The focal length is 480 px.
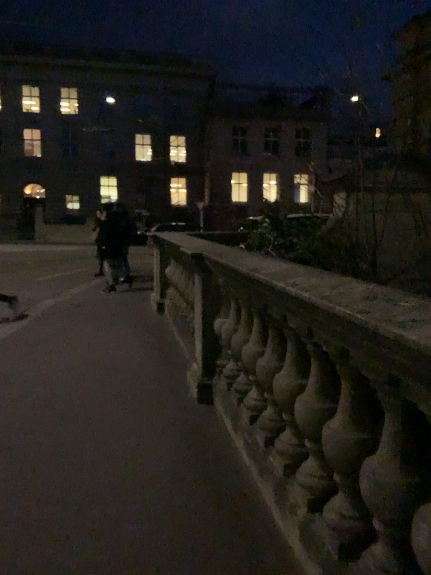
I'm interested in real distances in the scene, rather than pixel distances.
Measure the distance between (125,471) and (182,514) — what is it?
0.46 meters

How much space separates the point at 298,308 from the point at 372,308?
59cm

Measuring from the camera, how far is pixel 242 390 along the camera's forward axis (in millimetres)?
2748

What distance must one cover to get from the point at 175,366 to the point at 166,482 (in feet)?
5.78

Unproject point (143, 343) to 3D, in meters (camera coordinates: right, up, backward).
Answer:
(-0.69, -0.61, -4.72)

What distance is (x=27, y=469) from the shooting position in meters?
2.45

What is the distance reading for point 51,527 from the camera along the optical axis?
2004mm

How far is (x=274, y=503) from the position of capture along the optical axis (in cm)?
201

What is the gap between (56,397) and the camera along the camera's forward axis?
3410mm

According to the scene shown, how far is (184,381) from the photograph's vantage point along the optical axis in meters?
3.68

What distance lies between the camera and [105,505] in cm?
214

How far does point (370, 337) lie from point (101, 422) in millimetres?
2246

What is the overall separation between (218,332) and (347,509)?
1871 millimetres

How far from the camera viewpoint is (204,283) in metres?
3.51

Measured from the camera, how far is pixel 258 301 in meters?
2.38

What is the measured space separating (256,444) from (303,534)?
61 cm

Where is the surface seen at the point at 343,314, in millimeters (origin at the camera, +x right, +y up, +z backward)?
(325, -84, -1216)

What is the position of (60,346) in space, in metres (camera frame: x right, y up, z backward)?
(-1.51, -0.63, -4.71)
